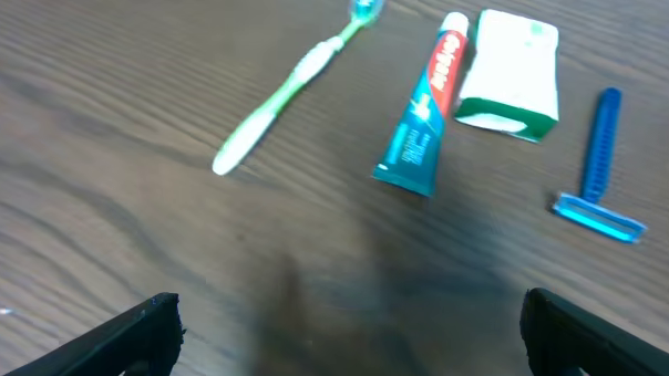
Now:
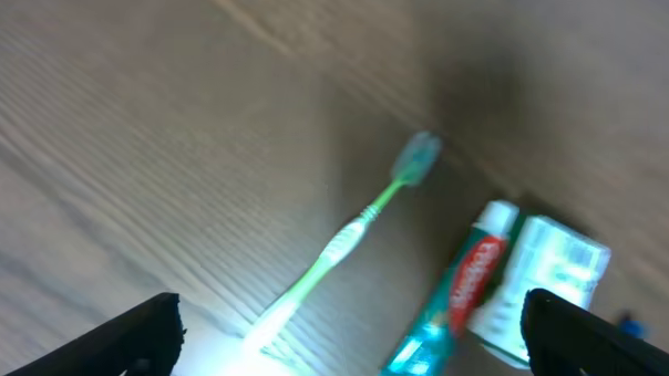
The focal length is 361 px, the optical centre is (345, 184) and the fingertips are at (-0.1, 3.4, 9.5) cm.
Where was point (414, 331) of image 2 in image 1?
[404, 117]
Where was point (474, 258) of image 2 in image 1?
[444, 46]
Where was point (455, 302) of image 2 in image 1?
[437, 83]
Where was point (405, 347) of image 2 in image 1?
[398, 135]
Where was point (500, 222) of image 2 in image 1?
[459, 24]
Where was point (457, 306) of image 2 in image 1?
[440, 87]
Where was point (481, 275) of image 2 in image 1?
[454, 61]
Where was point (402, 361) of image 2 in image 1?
[396, 149]
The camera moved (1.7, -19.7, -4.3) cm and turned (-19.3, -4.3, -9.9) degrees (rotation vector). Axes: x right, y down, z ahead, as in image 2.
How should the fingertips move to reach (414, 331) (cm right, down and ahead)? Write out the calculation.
In image 1: (404, 117)
Lens distortion: small
Corrected for the turn = (404, 117) rotated by (19.3, 4.3, 9.9) degrees = (466, -9)
Shift in y = -9 - 331 = -340 px
Pixels from centre = -9 - 184 = -193 px
Depth = (focal length · move down - pixels from centre · move ahead) / shift = (361 · (-19.7) - (-193) · (-4.3)) / (-340) = (-7111.7 - 829.9) / (-340) = -7941.6 / (-340) = 23.4 cm
Right of the camera = (x - centre x) · depth / focal length = (414 - 345) · 23.4 / 361 = 4.5 cm
Down from the camera = (y - centre y) · depth / focal length = (331 - 184) · 23.4 / 361 = 9.5 cm
Offset = (right, down, depth) - fingertips = (4.5, 9.5, 23.4) - (-0.1, 3.4, 9.5) = (4.6, 6.1, 13.9) cm
Between the fingers? no
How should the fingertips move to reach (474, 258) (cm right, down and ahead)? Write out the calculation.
In image 1: (444, 46)
Lens distortion: small
Corrected for the turn = (444, 46) rotated by (19.3, 4.3, 9.9) degrees = (539, -99)
Shift in y = -99 - 258 = -357 px
Pixels from centre = -99 - 184 = -283 px
Depth = (focal length · move down - pixels from centre · move ahead) / shift = (361 · (-19.7) - (-283) · (-4.3)) / (-357) = (-7111.7 - 1216.9) / (-357) = -8328.6 / (-357) = 23.3 cm
Right of the camera = (x - centre x) · depth / focal length = (474 - 345) · 23.3 / 361 = 8.3 cm
Down from the camera = (y - centre y) · depth / focal length = (258 - 184) · 23.3 / 361 = 4.8 cm
Offset = (right, down, depth) - fingertips = (8.3, 4.8, 23.3) - (-0.1, 3.4, 9.5) = (8.4, 1.4, 13.8) cm
Between the fingers? no
